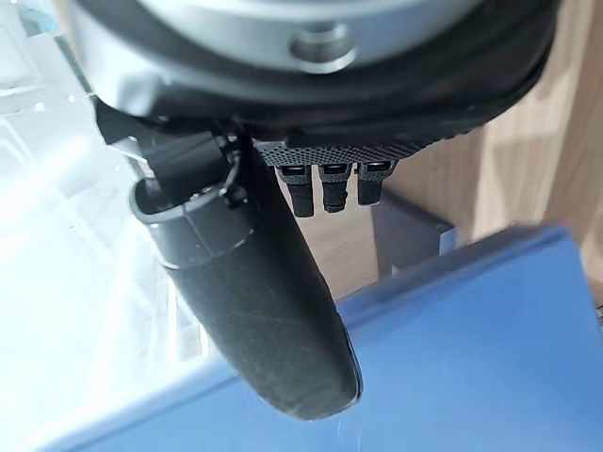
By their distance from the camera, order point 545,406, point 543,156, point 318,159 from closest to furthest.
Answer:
point 318,159 → point 545,406 → point 543,156

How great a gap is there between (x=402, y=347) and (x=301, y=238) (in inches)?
3.67

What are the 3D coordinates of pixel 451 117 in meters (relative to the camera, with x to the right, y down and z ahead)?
(0.029, -0.023, 0.056)

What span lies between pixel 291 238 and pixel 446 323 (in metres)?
0.10

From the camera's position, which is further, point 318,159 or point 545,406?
point 545,406

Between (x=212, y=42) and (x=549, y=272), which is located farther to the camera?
(x=549, y=272)

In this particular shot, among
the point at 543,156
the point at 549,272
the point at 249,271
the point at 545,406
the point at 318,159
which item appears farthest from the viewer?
the point at 543,156

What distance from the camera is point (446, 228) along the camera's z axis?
54.7cm

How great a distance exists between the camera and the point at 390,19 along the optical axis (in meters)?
0.04

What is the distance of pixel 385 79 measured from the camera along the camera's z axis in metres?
0.05

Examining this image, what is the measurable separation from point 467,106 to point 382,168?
0.220ft

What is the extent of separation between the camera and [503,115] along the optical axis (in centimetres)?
37.3

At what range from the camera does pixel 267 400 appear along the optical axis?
0.267 feet

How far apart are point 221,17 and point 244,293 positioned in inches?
1.96

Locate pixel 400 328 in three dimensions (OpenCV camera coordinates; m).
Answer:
(0.046, 0.043, 0.131)

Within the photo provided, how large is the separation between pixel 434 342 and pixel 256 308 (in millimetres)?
104

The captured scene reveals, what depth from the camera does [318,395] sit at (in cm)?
8.0

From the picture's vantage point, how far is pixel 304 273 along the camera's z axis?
0.236 feet

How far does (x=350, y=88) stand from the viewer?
0.05 metres

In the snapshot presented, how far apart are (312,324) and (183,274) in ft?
0.11

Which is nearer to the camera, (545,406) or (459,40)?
(459,40)

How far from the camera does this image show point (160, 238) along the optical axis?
0.06 meters

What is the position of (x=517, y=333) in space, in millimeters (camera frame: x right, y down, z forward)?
(102, 47, 135)
